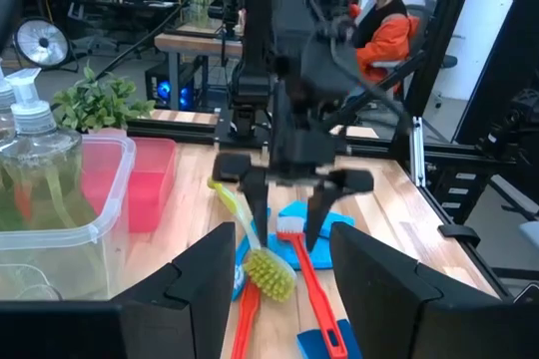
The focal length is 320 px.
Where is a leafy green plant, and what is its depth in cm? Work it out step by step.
Pixel: (95, 108)
Edges: (63, 91), (136, 118)
Apparent span = sqrt((136 - 63)^2 + (118 - 91)^2) = 78 px
Real span: about 12.5 cm
Depth = focal length * real span / apparent span = 320 * 12.5 / 78 = 51.3 cm
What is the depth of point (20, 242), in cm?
22.2
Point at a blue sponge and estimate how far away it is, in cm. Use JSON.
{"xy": [294, 209], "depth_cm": 47.9}
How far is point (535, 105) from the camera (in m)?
0.627
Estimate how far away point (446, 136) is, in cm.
281.9
